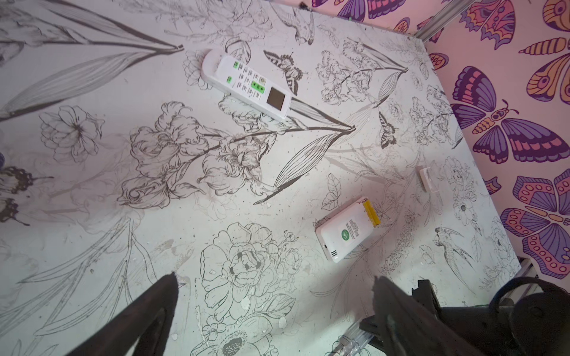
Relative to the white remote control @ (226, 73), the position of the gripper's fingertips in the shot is lower.
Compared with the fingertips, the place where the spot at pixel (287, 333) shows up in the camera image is lower.
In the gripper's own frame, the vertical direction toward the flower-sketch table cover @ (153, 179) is down.
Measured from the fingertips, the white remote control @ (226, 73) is 0.295 metres away.
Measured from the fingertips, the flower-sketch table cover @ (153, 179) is 0.213 metres away.
